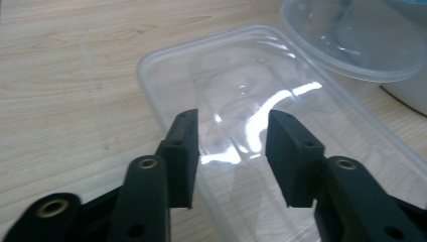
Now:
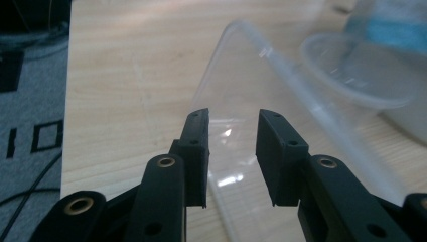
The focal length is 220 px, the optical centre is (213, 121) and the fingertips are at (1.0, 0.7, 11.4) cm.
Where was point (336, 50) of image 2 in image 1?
[327, 10]
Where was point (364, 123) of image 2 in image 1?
[361, 98]
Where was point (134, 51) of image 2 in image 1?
[82, 31]
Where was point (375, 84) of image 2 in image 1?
[374, 50]
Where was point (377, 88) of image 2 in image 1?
[376, 55]
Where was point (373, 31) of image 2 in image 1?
out of view
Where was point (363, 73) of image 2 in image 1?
[359, 37]
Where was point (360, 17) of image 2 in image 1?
out of view
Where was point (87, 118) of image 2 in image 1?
[19, 122]
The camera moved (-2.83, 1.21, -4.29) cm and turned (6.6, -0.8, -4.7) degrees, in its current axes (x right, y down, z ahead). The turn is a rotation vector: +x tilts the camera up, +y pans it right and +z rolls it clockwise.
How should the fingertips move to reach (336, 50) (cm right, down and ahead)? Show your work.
In image 1: (327, 10)
Lens distortion: small
Without the rotation = (327, 10) rotated by (-6.6, 0.8, 4.7) degrees = (333, 49)
Shift in x = 333 − 336 = -3 px, too small to triangulate
Depth by eye ≈ 28.8 cm
Right of the camera ≈ 16.3 cm
Down from the camera ≈ -9.3 cm
From the fingertips = (right, down, depth) − fingertips = (16.3, -9.3, 28.8) − (1.0, 0.7, 11.4) = (15.3, -10.0, 17.4) cm
Between the fingers? no
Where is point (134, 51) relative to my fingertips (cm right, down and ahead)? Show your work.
In image 1: (82, 31)
Lens distortion: small
Without the rotation = (82, 31) rotated by (-6.6, 0.8, 4.7) degrees = (98, 50)
Shift in x = 98 − 134 = -36 px
Pixels from centre = 98 − 213 = -115 px
Depth = (focal length × move right − pixels from centre × move ahead) ÷ shift = (220 × (-2.83) − (-115) × (-4.29)) ÷ (-36) = (-622.6 − 493.35) ÷ (-36) = -1115.95 ÷ (-36) = 31.0 cm
Right of the camera = (x − centre x) × depth ÷ focal length = (134 − 213) × 31.0 ÷ 220 = -11.1 cm
Down from the camera = (y − centre y) × depth ÷ focal length = (51 − 121) × 31.0 ÷ 220 = -9.9 cm
From the fingertips = (right, down, depth) − fingertips = (-11.1, -9.9, 31.0) − (1.0, 0.7, 11.4) = (-12.1, -10.6, 19.6) cm
Between the fingers? no
